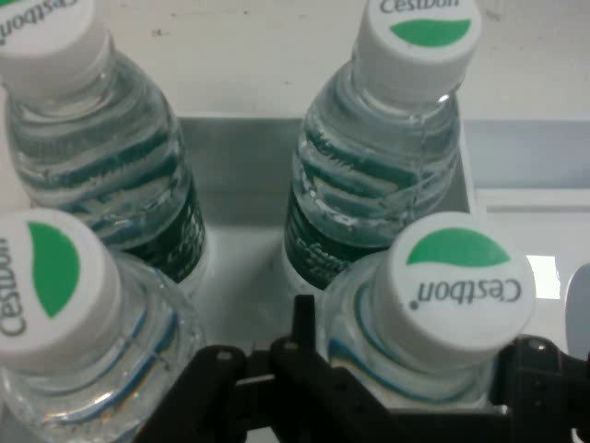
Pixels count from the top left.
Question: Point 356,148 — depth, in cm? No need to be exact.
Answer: Roughly 18 cm.

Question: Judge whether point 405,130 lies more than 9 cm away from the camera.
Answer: Yes.

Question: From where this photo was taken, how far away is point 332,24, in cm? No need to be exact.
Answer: Roughly 39 cm.

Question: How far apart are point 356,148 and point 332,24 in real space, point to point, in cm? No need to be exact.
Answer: Roughly 24 cm.

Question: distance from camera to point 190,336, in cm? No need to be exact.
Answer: Roughly 17 cm.

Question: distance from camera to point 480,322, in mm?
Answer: Roughly 115 mm.

